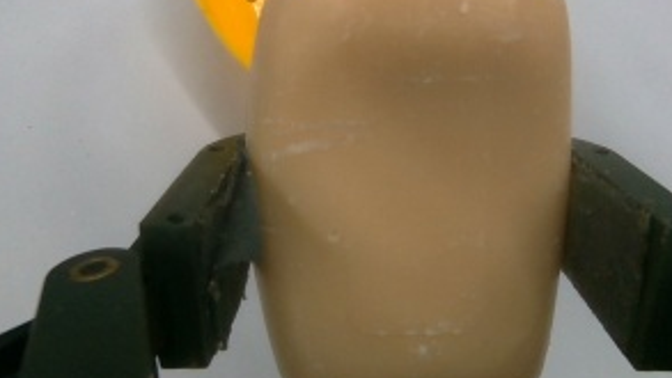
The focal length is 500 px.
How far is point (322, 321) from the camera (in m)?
0.082
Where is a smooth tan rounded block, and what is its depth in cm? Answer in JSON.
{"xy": [407, 127], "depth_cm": 7.5}
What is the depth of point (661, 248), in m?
0.066
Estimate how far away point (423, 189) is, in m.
0.077
